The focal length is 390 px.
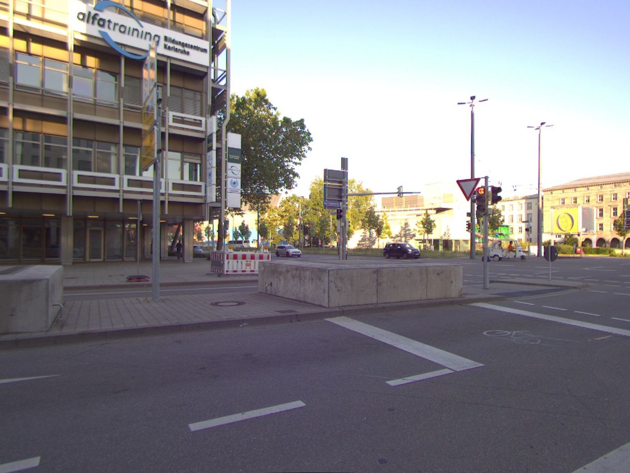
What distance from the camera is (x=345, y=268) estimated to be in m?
7.84

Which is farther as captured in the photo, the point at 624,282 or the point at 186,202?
the point at 186,202

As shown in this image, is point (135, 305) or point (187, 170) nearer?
point (135, 305)

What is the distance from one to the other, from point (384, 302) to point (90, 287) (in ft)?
33.3

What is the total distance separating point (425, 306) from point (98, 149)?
2516cm

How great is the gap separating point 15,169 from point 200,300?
18.3m

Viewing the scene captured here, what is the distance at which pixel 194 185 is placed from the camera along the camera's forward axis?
1007 inches

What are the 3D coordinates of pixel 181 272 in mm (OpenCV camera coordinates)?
(-6217, 1612, 18014)

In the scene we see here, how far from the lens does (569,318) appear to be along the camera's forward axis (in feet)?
24.2

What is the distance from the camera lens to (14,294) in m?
5.17

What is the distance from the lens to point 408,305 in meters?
8.29

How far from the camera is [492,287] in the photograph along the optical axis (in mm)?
12020

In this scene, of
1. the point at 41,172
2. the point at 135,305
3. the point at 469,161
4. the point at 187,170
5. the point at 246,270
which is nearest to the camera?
the point at 135,305

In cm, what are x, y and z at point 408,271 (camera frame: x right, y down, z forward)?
(210, 75, 873)

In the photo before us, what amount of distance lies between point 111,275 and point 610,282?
19.3 meters

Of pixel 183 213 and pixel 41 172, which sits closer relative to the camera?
pixel 41 172

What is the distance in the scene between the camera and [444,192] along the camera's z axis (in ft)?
255

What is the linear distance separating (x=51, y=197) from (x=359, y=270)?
20395 millimetres

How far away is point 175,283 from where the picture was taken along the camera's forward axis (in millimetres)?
14711

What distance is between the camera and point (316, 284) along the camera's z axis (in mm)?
7876

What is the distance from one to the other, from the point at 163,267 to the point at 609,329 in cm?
2029

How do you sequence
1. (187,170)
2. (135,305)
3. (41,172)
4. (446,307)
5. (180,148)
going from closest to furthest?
1. (135,305)
2. (446,307)
3. (41,172)
4. (180,148)
5. (187,170)

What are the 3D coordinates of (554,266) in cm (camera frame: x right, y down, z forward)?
(1340, 163, 2175)
